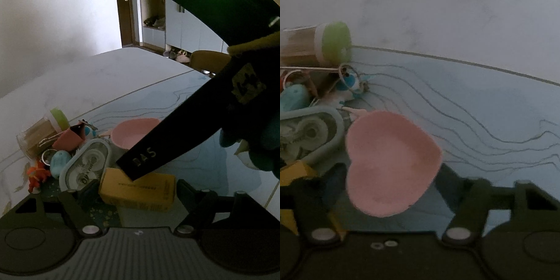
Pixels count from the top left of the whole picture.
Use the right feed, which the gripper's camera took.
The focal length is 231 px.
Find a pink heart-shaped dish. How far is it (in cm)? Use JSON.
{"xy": [389, 163], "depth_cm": 13.9}
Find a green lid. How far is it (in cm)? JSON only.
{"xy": [337, 43], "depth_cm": 19.6}
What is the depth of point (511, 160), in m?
0.162
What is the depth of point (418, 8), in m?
0.267
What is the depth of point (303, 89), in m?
0.193
